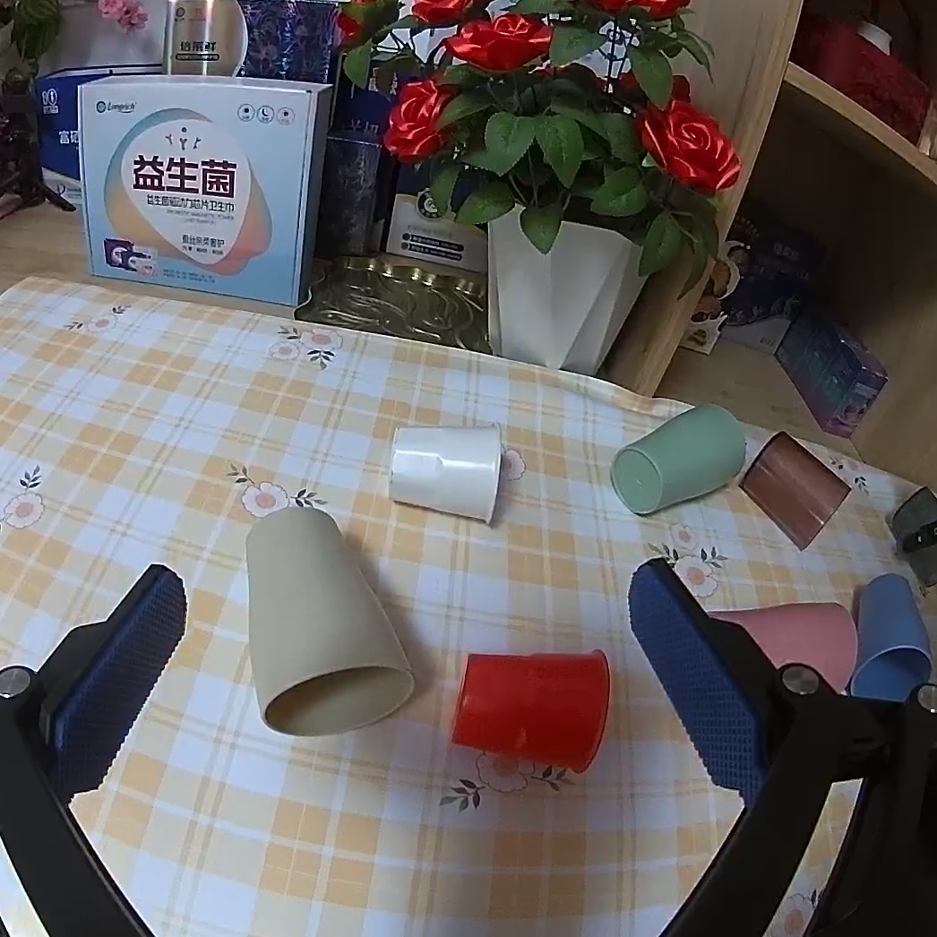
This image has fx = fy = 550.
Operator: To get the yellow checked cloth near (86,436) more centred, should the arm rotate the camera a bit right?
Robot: No.
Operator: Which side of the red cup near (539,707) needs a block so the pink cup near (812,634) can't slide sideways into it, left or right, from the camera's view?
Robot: Right.
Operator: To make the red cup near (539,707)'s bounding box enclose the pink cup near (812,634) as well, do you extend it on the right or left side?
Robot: Right.
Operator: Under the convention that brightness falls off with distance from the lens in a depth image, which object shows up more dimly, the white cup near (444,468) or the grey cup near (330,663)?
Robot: The white cup.
